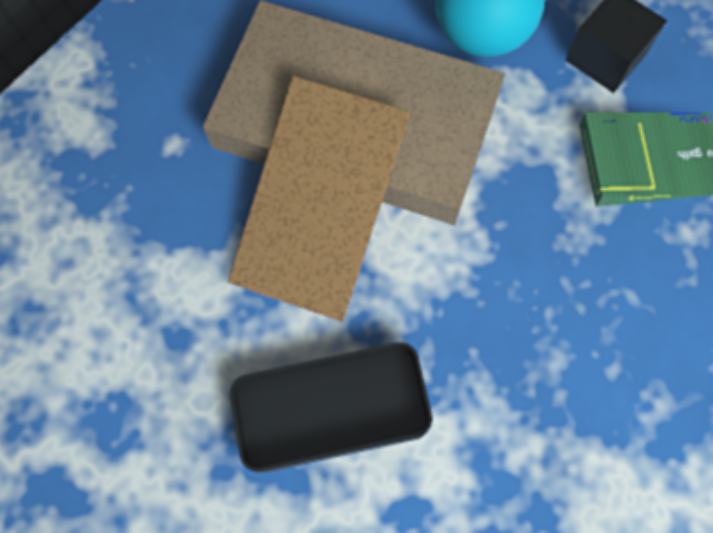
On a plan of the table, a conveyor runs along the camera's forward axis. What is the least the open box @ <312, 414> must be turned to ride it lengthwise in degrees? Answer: 82
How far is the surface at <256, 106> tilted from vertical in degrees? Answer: 90
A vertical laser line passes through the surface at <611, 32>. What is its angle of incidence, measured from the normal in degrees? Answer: 0
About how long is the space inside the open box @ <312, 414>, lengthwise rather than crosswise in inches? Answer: 3.4
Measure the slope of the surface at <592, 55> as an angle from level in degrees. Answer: 90
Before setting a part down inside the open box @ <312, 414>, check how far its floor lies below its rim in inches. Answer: 0.6
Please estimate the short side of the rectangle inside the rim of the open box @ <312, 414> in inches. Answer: 1.6
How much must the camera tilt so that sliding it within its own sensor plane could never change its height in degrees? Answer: 17
